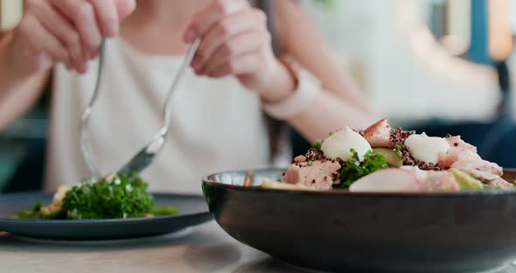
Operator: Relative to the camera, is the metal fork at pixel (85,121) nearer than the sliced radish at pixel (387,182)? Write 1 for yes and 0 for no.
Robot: 0
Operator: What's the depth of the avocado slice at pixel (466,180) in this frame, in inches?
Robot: About 18.1in.
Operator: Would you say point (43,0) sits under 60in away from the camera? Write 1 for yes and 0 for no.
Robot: 1
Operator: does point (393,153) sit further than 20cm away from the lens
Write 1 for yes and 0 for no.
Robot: 1
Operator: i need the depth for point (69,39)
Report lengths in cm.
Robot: About 72.4cm.
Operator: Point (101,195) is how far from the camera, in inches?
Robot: About 22.5in.
